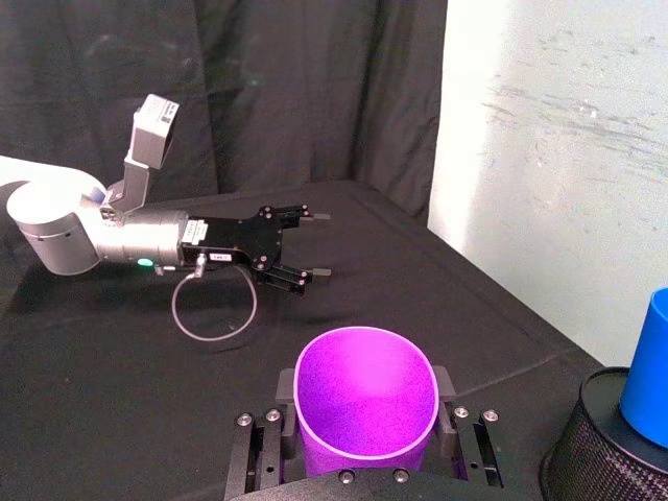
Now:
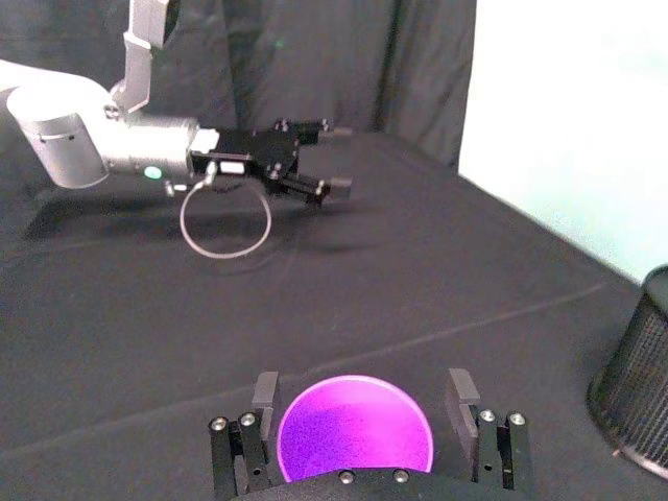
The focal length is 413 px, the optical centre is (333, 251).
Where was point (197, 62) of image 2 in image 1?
[178, 120]
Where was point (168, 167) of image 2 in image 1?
[160, 257]
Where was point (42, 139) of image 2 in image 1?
[40, 238]
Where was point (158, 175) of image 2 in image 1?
[149, 264]
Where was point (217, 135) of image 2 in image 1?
[206, 225]
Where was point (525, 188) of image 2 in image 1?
[490, 230]
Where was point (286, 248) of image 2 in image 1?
[270, 321]
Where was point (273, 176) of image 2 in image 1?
[260, 268]
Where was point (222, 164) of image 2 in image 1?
[211, 254]
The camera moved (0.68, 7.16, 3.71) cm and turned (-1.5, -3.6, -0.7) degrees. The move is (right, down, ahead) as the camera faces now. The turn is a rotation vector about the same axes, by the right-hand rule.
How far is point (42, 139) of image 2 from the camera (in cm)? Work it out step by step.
In image 1: (40, 238)
Lens distortion: small
Corrected for the turn = (40, 238) rotated by (1.5, 3.6, 0.7) degrees = (77, 225)
Parallax in y = 225 - 139 = 86 px
Pixels from centre = 225 - 251 = -26 px
Depth = (focal length · move down - pixels from centre · move ahead) / parallax = (413 · 7.16 - (-26) · 3.71) / 86 = (2957.08 - (-96.46)) / 86 = 3053.54 / 86 = 35.5 cm
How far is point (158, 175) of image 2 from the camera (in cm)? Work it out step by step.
In image 1: (149, 264)
Lens distortion: small
Corrected for the turn = (149, 264) rotated by (1.5, 3.6, 0.7) degrees = (179, 251)
Parallax in y = 251 - 175 = 76 px
Pixels from centre = 251 - 251 = 0 px
Depth = (focal length · move down - pixels from centre · move ahead) / parallax = (413 · 7.16 - 0 · 3.71) / 76 = (2957.08 - 0) / 76 = 2957.08 / 76 = 38.9 cm
